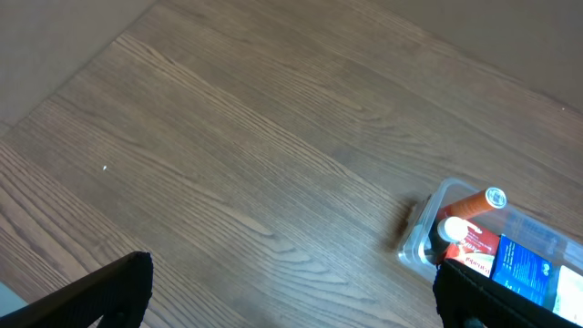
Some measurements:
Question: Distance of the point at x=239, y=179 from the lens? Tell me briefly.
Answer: The depth is 49.1 centimeters.

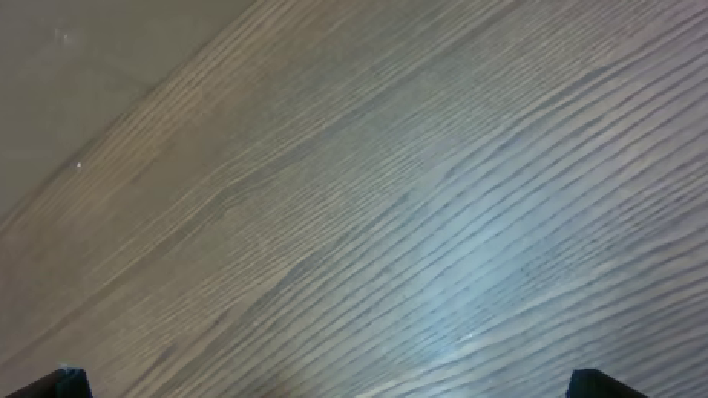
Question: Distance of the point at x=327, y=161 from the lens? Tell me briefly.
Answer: The depth is 44.2 centimeters.

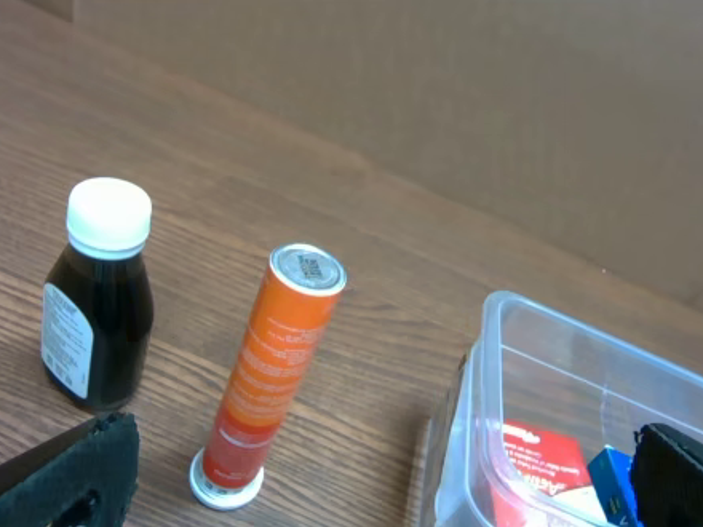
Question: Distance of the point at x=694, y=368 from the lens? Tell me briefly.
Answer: The depth is 50.3 centimeters.

